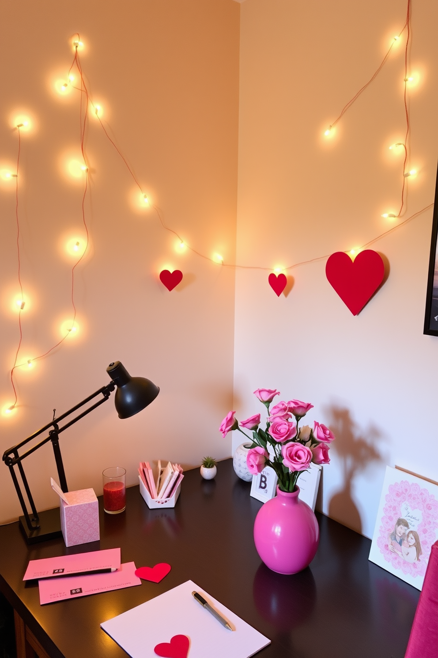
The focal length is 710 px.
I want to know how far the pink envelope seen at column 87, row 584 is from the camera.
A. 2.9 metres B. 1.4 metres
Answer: B
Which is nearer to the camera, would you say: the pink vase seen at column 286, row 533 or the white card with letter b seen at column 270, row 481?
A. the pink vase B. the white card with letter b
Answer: A
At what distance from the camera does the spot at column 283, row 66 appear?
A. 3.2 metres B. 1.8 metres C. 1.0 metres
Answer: B
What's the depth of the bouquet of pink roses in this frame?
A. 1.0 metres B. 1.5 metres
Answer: B
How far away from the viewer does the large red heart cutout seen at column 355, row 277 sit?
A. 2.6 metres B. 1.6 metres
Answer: B
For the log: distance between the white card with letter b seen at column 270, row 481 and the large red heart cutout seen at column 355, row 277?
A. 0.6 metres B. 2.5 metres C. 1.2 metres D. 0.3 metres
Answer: A
